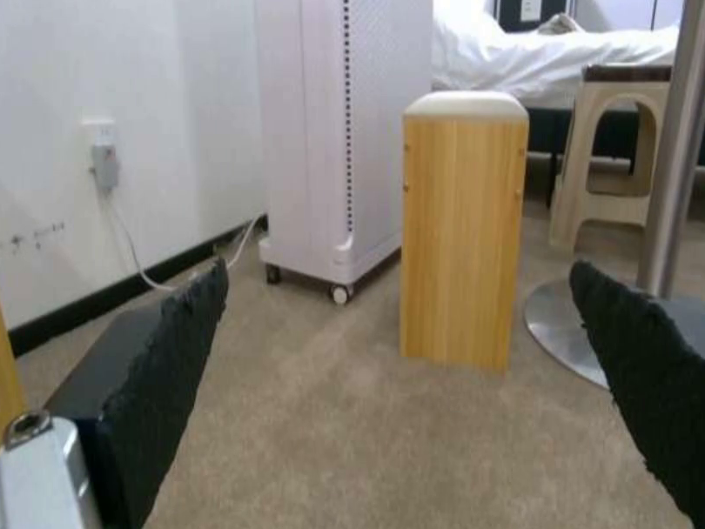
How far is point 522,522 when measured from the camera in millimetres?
599

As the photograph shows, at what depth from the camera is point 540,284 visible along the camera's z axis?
1.22m

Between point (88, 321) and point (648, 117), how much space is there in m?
1.89

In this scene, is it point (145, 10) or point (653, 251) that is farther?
point (145, 10)

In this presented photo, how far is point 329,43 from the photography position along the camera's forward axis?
3.339 feet

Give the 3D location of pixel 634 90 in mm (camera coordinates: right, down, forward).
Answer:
(940, -436, 1368)

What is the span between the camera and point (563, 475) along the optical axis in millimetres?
666

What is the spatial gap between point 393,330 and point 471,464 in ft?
1.33

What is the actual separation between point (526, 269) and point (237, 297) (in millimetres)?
909

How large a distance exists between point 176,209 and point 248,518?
947 mm

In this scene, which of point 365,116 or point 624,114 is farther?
point 624,114

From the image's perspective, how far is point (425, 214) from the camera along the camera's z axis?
873 millimetres

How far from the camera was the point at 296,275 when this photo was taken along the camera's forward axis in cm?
137.3

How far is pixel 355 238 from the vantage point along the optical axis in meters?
1.16

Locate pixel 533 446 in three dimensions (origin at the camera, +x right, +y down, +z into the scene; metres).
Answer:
(0.317, 0.240, 0.719)

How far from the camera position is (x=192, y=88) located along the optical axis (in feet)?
4.52

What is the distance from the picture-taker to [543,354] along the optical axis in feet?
3.11

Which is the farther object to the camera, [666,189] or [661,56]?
[661,56]

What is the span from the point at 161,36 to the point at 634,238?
1.72 m

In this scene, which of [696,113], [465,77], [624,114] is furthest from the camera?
[465,77]

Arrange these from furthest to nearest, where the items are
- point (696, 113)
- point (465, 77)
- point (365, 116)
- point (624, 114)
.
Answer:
1. point (465, 77)
2. point (624, 114)
3. point (365, 116)
4. point (696, 113)

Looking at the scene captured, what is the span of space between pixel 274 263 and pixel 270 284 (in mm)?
71

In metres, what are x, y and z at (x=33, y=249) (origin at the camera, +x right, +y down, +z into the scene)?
(-0.768, -0.027, 1.038)
